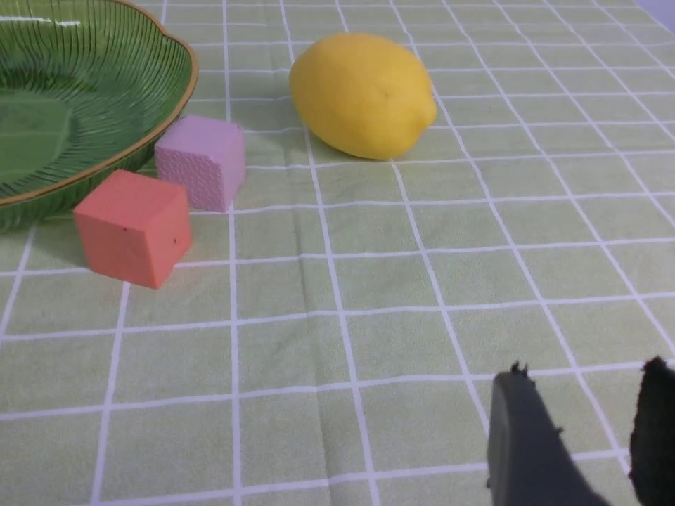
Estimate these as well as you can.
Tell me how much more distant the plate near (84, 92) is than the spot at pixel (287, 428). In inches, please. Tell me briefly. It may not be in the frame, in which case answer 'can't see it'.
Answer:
Around 6.6 in, I think.
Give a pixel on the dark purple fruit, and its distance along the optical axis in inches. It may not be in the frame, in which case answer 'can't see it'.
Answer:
can't see it
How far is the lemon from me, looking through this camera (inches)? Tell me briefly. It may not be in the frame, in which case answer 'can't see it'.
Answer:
I'd say 13.7 in.
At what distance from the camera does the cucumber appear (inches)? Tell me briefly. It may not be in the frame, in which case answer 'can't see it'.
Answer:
can't see it
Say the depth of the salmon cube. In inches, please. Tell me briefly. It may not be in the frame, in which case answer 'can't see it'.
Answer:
10.8 in or so.
